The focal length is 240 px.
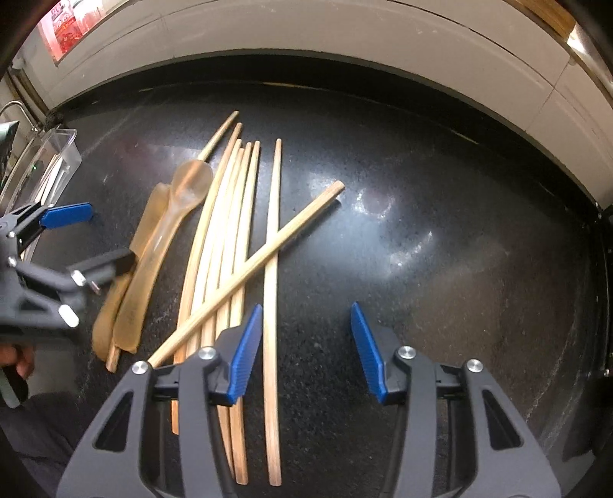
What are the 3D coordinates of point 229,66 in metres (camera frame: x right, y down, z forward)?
(-0.092, -0.219, 0.202)

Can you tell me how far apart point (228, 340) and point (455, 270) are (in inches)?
5.63

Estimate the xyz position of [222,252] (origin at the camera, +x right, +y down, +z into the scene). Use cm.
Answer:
(-5.1, 0.0, 13.6)

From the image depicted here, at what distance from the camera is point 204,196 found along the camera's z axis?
0.156 meters

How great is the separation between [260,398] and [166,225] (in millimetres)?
130

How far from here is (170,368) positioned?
0.070 meters

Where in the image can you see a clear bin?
(58, 153)

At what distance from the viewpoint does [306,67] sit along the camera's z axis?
7.38 inches

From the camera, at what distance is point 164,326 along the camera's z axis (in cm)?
12.6

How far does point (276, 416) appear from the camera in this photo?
0.107 meters

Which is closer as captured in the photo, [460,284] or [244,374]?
[244,374]

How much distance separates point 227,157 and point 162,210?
6.4cm

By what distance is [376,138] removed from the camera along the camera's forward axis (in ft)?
0.579

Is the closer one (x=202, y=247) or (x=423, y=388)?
(x=423, y=388)

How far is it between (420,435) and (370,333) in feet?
0.166

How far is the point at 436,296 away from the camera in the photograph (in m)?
0.131

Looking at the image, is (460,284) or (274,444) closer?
(274,444)

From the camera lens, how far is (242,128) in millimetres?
183
